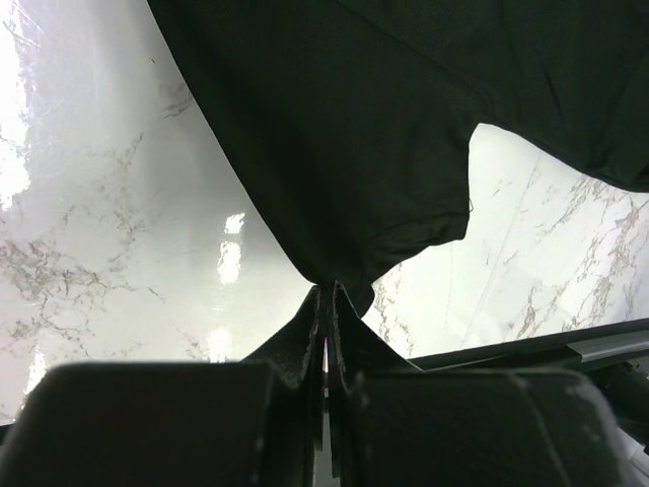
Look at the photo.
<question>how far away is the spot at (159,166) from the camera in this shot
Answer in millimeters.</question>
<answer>152 mm.</answer>
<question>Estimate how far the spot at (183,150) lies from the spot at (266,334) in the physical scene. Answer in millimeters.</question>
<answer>105 mm.</answer>
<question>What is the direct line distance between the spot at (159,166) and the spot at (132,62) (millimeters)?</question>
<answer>37 mm.</answer>
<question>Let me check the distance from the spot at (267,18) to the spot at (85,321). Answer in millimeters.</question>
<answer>141 mm.</answer>
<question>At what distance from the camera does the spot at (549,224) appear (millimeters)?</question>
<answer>284 mm.</answer>
